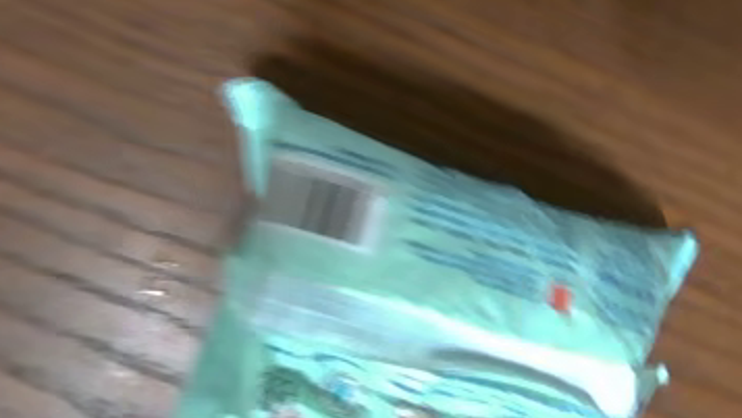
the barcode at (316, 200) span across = 13 millimetres
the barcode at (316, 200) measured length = 22 millimetres
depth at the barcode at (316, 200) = 142 millimetres
